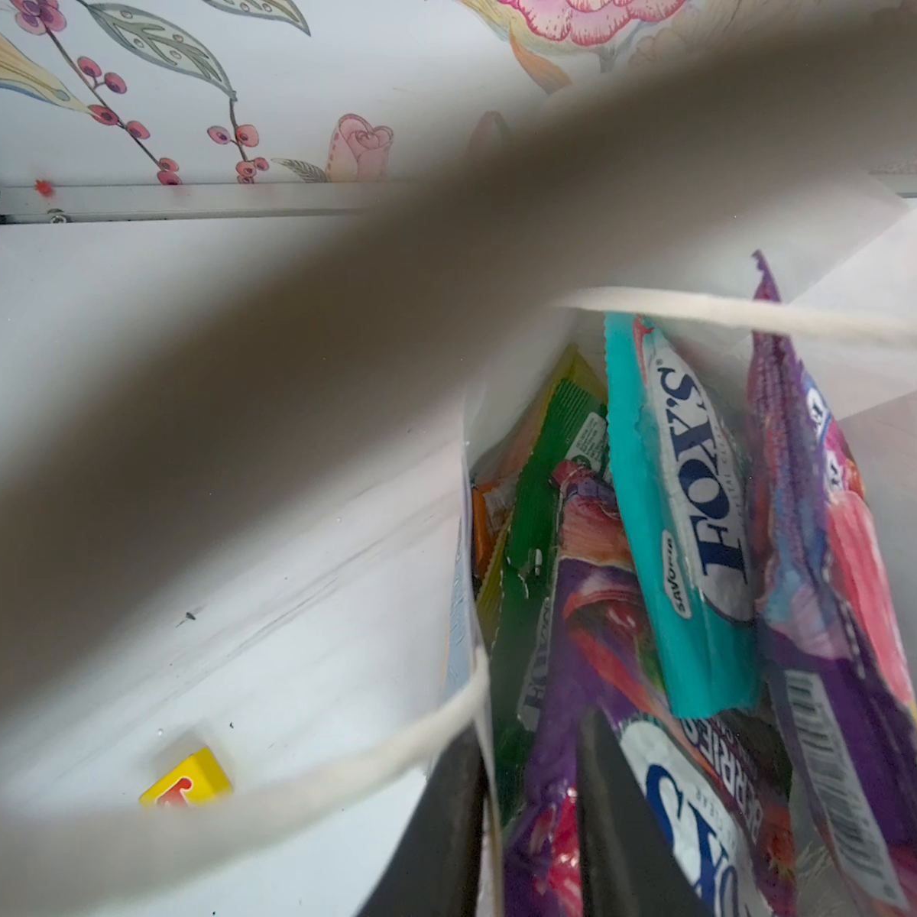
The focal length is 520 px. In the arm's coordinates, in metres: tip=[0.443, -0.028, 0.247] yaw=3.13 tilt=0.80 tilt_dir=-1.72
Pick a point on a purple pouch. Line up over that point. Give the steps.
Purple pouch: pixel (711, 775)
Spot straight below the gripper: (507, 714)
Gap right in the image ≈ 0.051 m
Gap up in the image ≈ -0.013 m
Image right, in the arm's axes = (cos(yaw), sin(yaw)) = (cos(3.13), sin(3.13)) = (-1.000, 0.012)
Image up, in the arm's axes = (-sin(yaw), cos(yaw)) = (-0.012, -1.000)
Move = gap right × image right + gap up × image up = 0.051 × (-1.000, 0.012) + (-0.013) × (-0.012, -1.000) = (-0.051, 0.014) m
Goal = tip + move = (0.443, -0.028) + (-0.051, 0.014) = (0.392, -0.014) m
Length of the move = √((-0.051)² + 0.014²) = 0.053 m
Lined up before the move (within 0.02 m)? 0.053 ≥ 0.02, so no
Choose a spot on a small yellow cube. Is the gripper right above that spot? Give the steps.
Small yellow cube: pixel (196, 781)
Spot straight below the gripper: (507, 714)
Gap right in the image ≈ -0.140 m
Gap up in the image ≈ -0.048 m
Image right, in the arm's axes = (cos(yaw), sin(yaw)) = (cos(3.13), sin(3.13)) = (-1.000, 0.012)
Image up, in the arm's axes = (-sin(yaw), cos(yaw)) = (-0.012, -1.000)
Move = gap right × image right + gap up × image up = -0.140 × (-1.000, 0.012) + (-0.048) × (-0.012, -1.000) = (0.141, 0.046) m
Goal = tip + move = (0.443, -0.028) + (0.141, 0.046) = (0.584, 0.018) m
Length of the move = √(0.141² + 0.046²) = 0.148 m
Lined up (within 0.02 m)? 0.148 ≥ 0.02, so no
